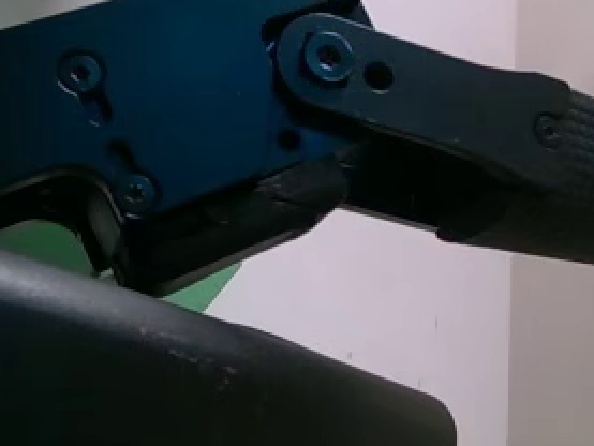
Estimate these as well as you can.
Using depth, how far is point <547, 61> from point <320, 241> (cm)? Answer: 54.0 cm
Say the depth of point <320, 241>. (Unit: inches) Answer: 15.9 in
